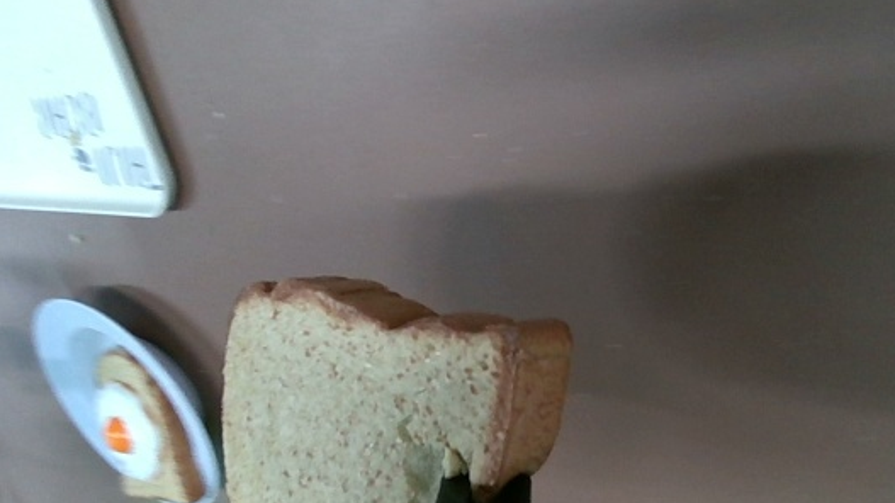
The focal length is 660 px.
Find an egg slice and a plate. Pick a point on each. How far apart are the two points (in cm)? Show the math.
Egg slice: at (128, 434), depth ≈ 55.2 cm
Plate: at (75, 333), depth ≈ 55.1 cm
Difference in the image plane ≈ 9.6 cm
Depth difference = 55.2 - 55.1 = 0.1 cm
Distance = √(difference in the image plane² + depth difference²) = √(9.6² + 0.1²) = 9.6 cm
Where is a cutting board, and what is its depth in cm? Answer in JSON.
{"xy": [72, 138], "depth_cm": 47.0}
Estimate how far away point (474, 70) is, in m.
0.294
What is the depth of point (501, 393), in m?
0.143
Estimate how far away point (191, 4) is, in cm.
35.9
